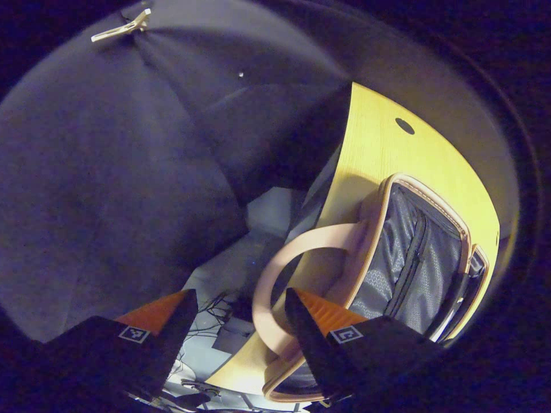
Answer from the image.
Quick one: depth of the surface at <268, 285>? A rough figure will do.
Maybe 15 cm.
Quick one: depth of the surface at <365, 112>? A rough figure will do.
Maybe 30 cm.
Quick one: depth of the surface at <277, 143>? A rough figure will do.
Maybe 59 cm.
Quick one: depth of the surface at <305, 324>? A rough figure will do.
Maybe 9 cm.
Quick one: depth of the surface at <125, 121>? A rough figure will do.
Maybe 18 cm.
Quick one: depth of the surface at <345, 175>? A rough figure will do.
Maybe 24 cm.
